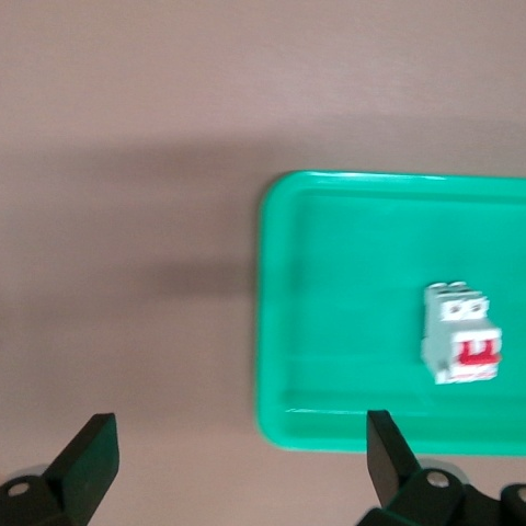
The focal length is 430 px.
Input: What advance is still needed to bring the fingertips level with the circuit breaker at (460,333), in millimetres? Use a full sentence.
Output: Counting only the direction the gripper points, the circuit breaker at (460,333) is ahead of the jaw tips by 163 millimetres.
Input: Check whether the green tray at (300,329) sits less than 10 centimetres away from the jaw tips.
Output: No.
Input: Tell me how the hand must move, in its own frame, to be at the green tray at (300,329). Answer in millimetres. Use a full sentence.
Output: Measured from the fingertips in the gripper's own frame, the green tray at (300,329) lies 42 millimetres to the right, 28 millimetres down and 232 millimetres forward.
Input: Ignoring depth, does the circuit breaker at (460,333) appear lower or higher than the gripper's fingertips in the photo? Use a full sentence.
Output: In the photo, the circuit breaker at (460,333) appears higher than the gripper's fingertips.
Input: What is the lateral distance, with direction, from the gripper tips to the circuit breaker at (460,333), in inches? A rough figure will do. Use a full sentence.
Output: Seen from the wrist camera, the circuit breaker at (460,333) is offset from the fingertips by 6 inches to the right.
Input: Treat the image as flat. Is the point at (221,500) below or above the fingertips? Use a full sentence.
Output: In the image, the point at (221,500) is below the fingertips.
